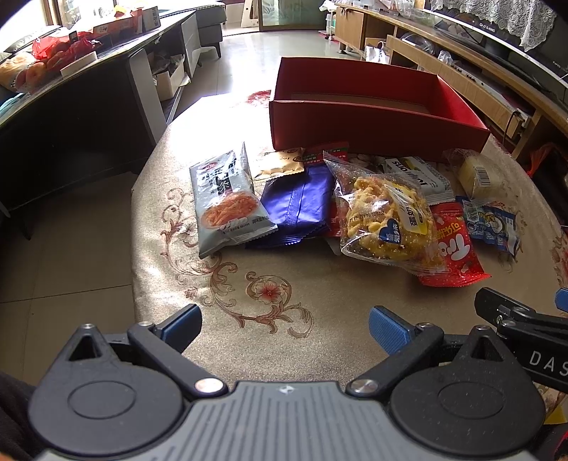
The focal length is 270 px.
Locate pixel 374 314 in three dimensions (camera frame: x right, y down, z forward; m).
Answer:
(0.045, 0.035, 0.127)

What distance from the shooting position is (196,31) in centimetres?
102.3

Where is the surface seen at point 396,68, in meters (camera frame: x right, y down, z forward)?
(0.182, -0.295, 0.337)

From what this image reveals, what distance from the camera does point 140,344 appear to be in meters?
0.075

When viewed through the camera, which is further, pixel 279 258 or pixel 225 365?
pixel 279 258

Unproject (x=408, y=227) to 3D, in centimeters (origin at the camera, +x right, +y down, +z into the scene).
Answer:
(8.9, -1.4, 18.0)

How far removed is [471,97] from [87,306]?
1.073m

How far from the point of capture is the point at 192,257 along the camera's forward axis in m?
0.228

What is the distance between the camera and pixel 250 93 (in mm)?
396

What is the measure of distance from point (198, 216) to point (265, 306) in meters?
0.101

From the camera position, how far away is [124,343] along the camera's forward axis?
0.078m

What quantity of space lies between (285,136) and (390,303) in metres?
0.210

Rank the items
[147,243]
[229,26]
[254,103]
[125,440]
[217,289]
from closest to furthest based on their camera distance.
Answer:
1. [125,440]
2. [217,289]
3. [147,243]
4. [254,103]
5. [229,26]

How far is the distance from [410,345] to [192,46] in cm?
138.5

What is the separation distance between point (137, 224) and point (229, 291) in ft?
0.448

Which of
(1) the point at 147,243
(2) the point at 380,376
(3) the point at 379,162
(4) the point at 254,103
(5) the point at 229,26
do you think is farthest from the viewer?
(5) the point at 229,26

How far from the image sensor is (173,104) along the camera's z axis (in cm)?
70.0

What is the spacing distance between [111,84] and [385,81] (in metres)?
0.500

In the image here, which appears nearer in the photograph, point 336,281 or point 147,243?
point 336,281

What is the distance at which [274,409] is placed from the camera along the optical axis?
0.052m

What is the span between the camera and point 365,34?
101.2 centimetres

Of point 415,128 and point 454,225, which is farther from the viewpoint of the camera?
point 415,128

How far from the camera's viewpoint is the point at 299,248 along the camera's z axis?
23.2 cm
